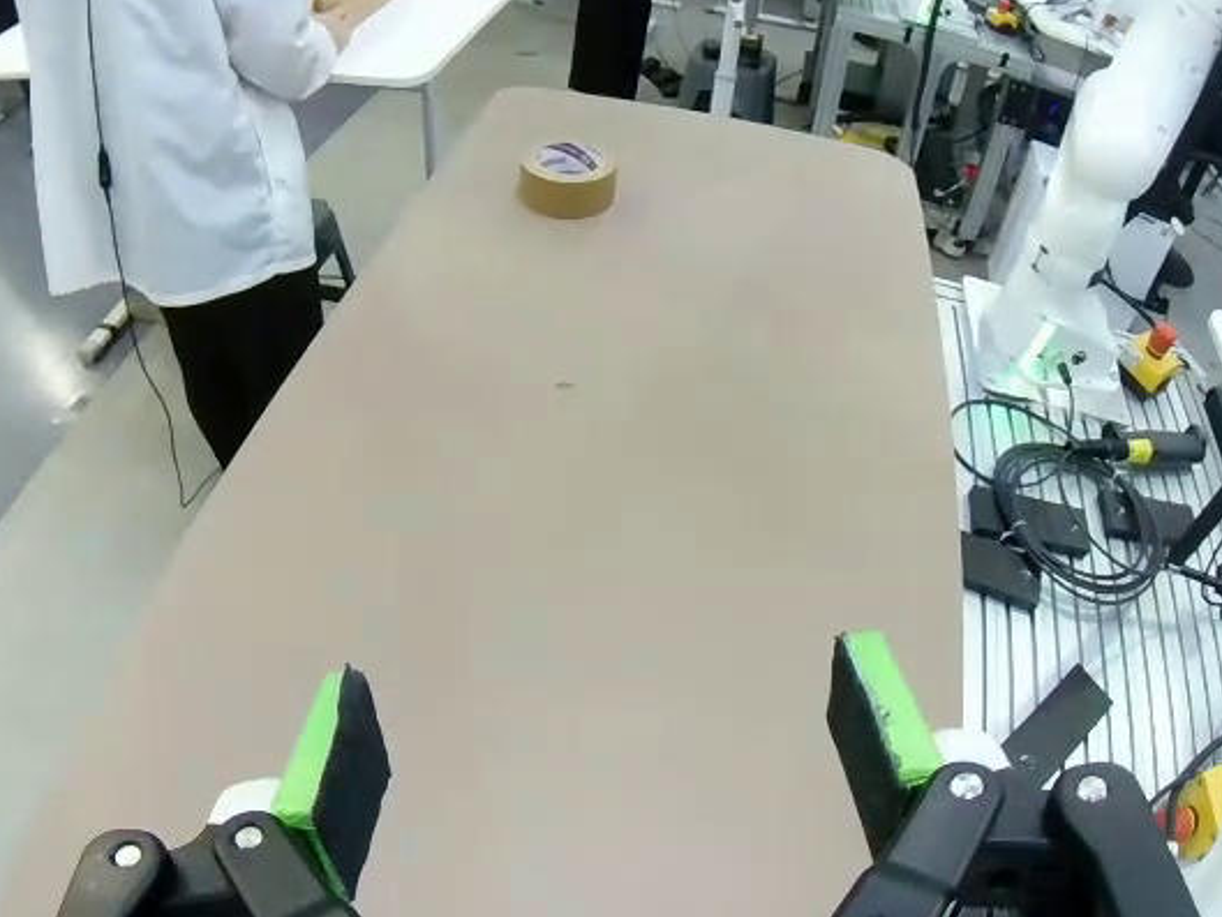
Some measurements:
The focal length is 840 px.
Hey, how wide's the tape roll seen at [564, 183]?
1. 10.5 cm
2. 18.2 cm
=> 1. 10.5 cm
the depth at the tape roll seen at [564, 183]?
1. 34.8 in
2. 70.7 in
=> 1. 34.8 in
